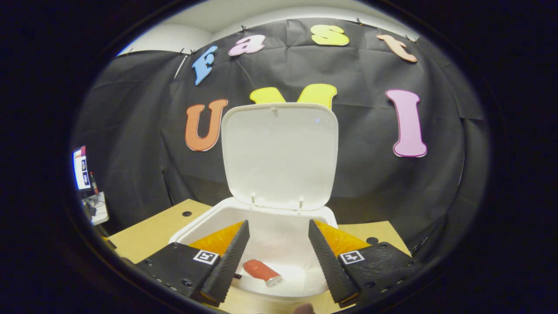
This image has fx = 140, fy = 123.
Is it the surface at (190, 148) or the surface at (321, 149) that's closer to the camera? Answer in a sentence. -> Of the surface at (190, 148) and the surface at (321, 149), the one in front from the camera's view is the surface at (321, 149).
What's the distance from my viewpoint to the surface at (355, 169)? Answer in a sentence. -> The surface at (355, 169) lies at roughly 0.453 m from the camera.
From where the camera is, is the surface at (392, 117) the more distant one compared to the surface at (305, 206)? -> Yes.
